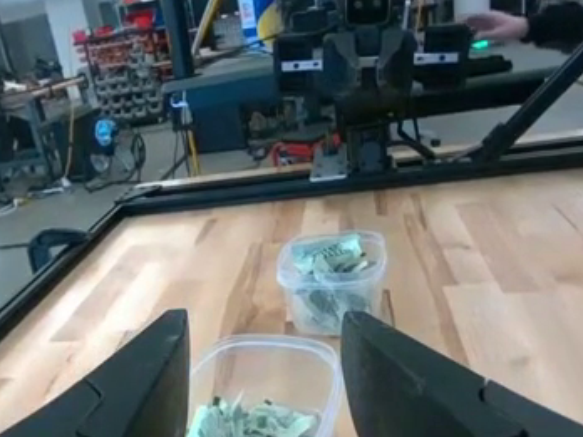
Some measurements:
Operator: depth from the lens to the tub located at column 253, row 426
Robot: about 266 millimetres
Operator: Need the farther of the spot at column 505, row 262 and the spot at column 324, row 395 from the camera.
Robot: the spot at column 505, row 262
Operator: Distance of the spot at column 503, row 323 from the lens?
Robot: about 354 millimetres
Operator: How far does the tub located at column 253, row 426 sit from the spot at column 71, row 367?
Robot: about 179 millimetres
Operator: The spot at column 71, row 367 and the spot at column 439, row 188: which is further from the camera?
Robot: the spot at column 439, row 188
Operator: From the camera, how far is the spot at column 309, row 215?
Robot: about 557 millimetres
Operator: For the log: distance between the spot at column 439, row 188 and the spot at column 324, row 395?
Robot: about 305 millimetres
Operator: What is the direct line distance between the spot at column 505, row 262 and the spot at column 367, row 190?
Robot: about 212 millimetres
